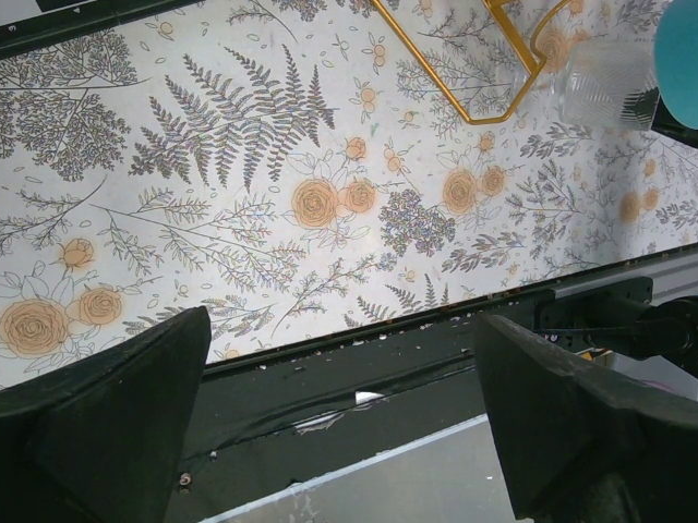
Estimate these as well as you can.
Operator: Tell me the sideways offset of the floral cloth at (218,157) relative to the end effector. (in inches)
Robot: Estimate: 3.6in left.
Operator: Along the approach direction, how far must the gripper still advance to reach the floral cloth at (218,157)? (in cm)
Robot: 19.7cm or so.
